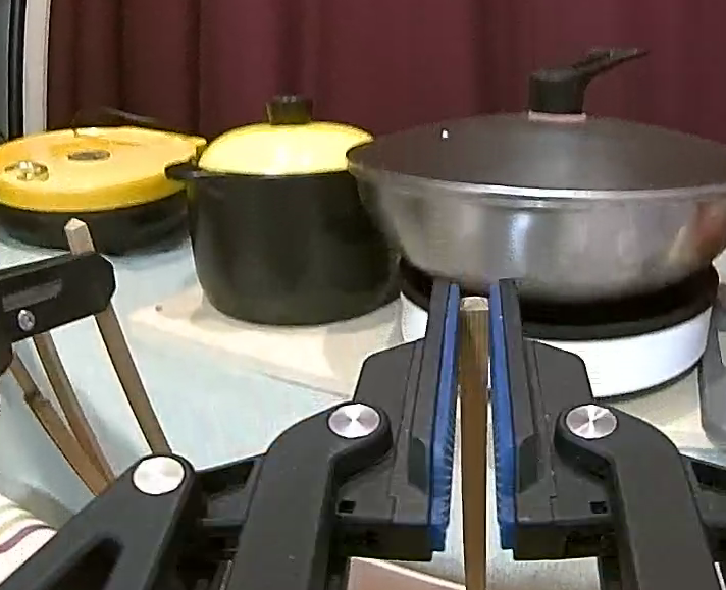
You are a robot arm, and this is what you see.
The z-distance from the camera to the point at column 194, row 454 is 47.0 cm.
Comparing the point at column 44, row 16 and the point at column 279, row 172, the smaller distance from the camera belongs to the point at column 279, row 172.
Between the point at column 334, row 251 and the point at column 130, row 135, the one that lies farther from the camera is the point at column 130, row 135.
Measured in 3D, the distance from the point at column 426, row 235 to the point at column 334, row 251 is 16.6 cm.
A straight line from the point at column 130, row 135 to the point at column 194, row 454 would be 56.4 cm long.
